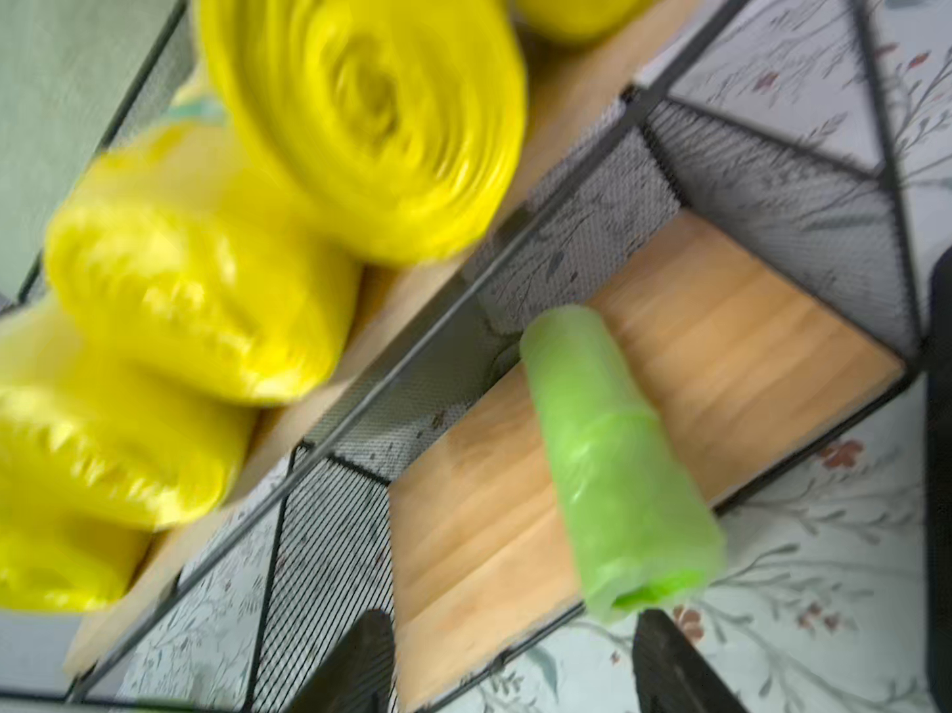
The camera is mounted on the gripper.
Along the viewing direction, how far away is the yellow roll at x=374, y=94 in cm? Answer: approximately 6.9 centimetres
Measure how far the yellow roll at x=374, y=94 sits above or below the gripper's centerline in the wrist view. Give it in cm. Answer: up: 9.5 centimetres
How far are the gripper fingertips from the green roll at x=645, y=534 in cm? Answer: approximately 7.4 centimetres
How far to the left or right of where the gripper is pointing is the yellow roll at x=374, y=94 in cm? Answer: left: 2.2 centimetres
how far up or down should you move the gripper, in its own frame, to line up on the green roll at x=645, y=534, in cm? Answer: down: 2.3 centimetres
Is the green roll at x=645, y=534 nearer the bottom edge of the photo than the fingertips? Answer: no
